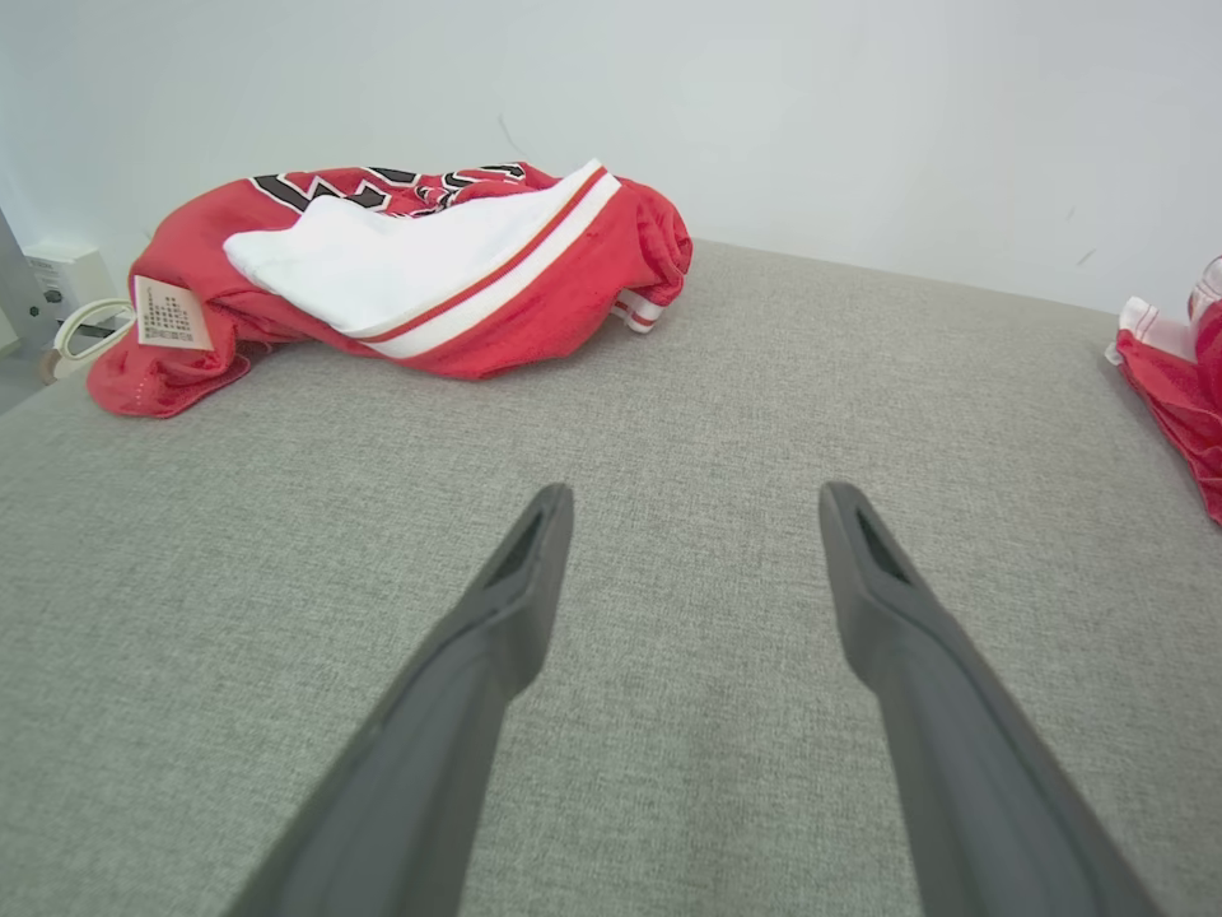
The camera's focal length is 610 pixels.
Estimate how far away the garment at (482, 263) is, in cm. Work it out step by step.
Actual size ≈ 21.4 cm
Opposite edges: (197, 298), (688, 239)
Size in pixels = √((688 − 197)² + (298 − 239)²) = 495 px
Distance = focal length × actual size ÷ size in pixels = 610 × 21.4 ÷ 495 = 26.4 cm
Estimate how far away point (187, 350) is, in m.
0.234
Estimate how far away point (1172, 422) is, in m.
0.265
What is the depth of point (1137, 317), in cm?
30.5
